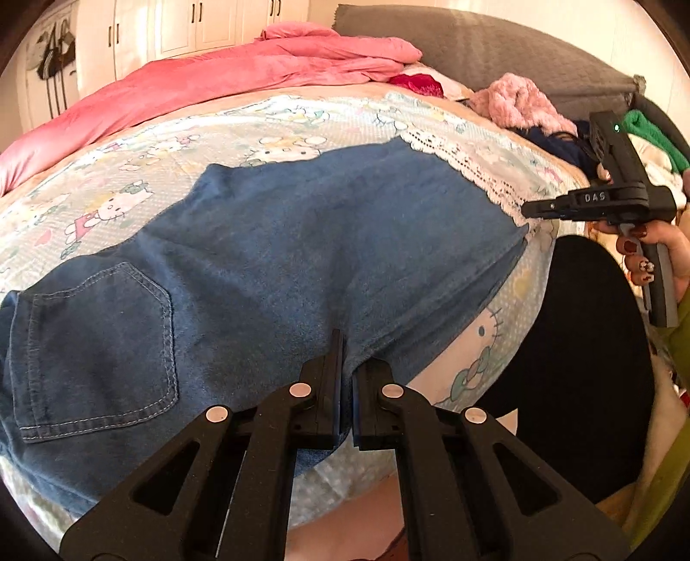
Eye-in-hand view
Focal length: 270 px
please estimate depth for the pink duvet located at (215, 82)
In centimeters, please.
The camera is 53.2 cm from the pink duvet located at (215, 82).
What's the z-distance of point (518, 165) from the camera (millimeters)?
Somewhere near 381 mm.
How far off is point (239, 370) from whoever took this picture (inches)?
4.2 in from the camera.
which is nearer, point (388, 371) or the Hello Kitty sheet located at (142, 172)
Point (388, 371), by the look of it.
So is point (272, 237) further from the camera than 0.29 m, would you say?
No.
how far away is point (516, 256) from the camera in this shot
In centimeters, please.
20.0 cm from the camera.
